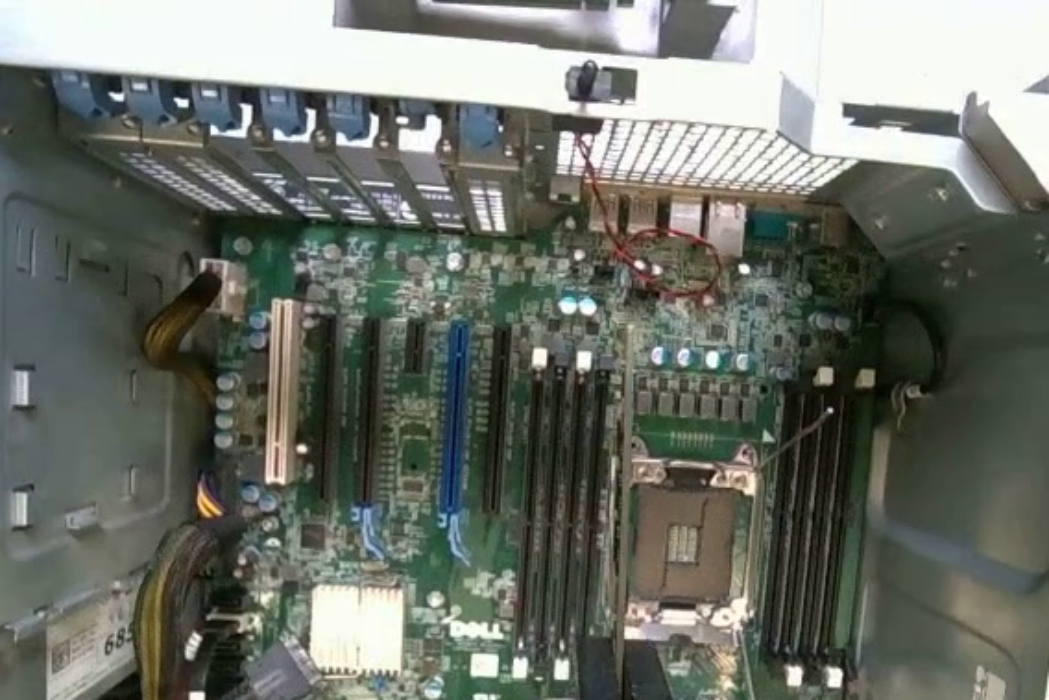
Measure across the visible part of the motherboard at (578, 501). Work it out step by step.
Real span ≈ 30.4 cm
Endpoints: (249, 507), (862, 496)
Span in pixels = √((862 − 249)² + (507 − 496)²) = 613 px
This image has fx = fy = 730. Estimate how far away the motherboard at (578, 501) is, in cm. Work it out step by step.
Depth = focal length × real span / span in pixels = 730 × 30.4 / 613 = 36.2 cm
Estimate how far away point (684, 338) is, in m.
0.355
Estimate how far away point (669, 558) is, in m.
0.365
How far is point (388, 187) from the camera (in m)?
0.279
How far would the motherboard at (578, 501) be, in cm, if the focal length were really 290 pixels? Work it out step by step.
Depth = focal length × real span / span in pixels = 290 × 30.4 / 613 = 14.4 cm
